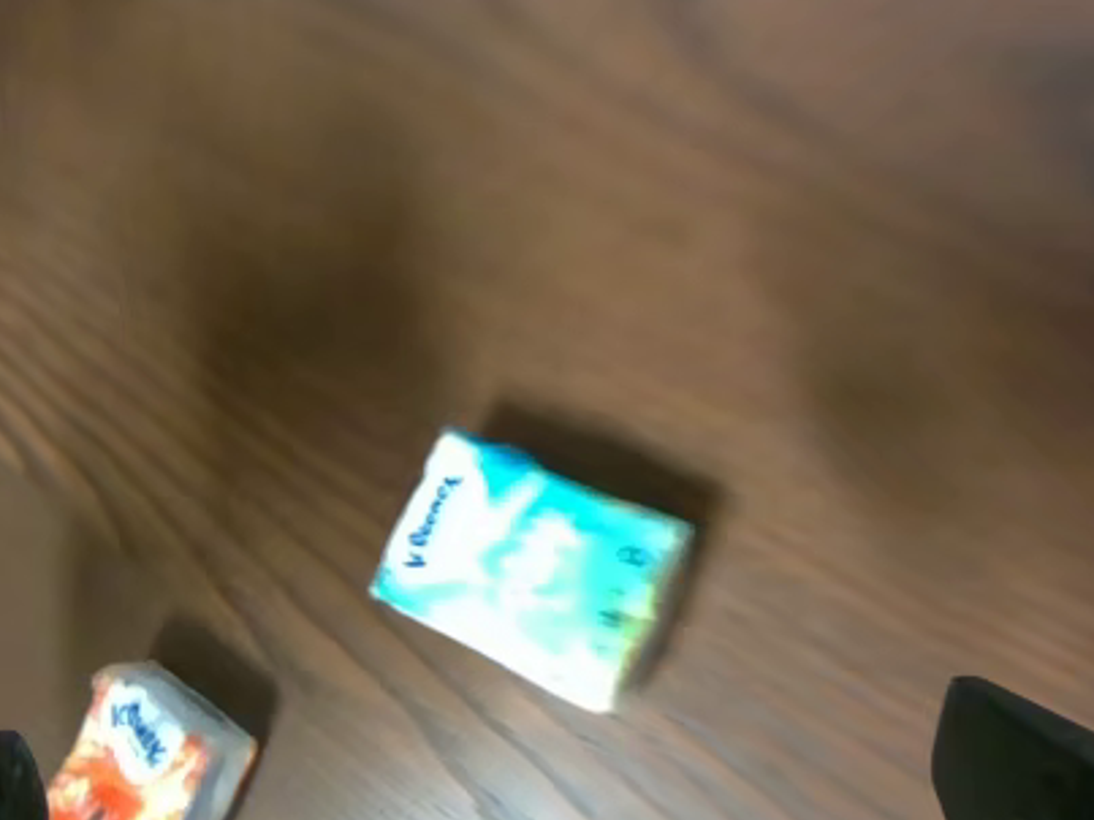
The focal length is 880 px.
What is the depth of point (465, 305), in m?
0.280
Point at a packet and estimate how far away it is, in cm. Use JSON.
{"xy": [530, 563], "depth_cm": 22.4}
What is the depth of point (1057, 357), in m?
0.215
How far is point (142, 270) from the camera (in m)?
0.336
